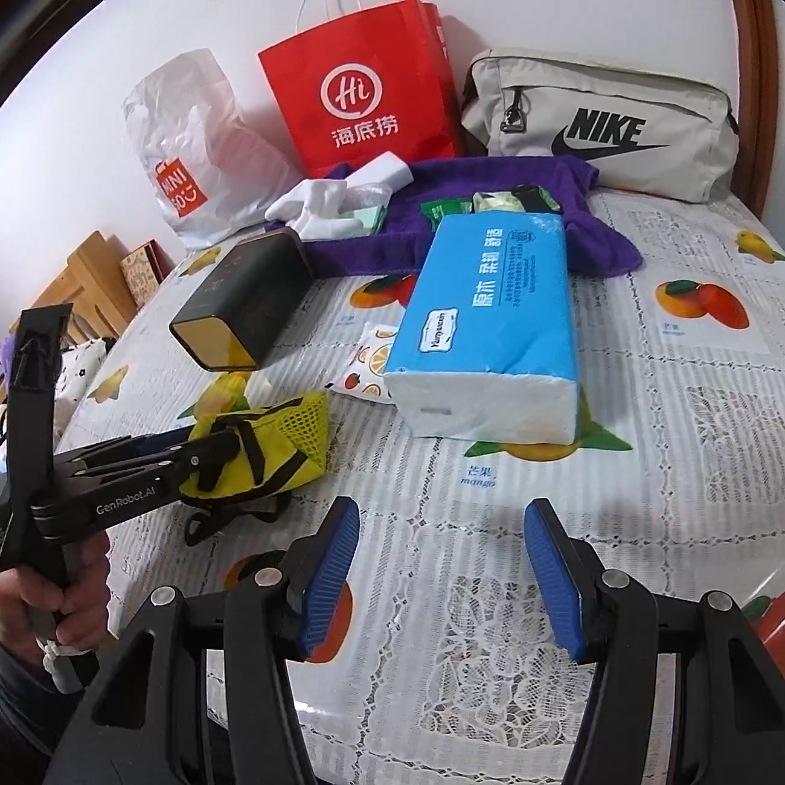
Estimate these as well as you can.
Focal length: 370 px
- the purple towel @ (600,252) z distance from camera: 24.7 centimeters
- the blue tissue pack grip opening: 8.2 centimeters
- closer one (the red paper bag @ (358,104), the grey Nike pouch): the grey Nike pouch
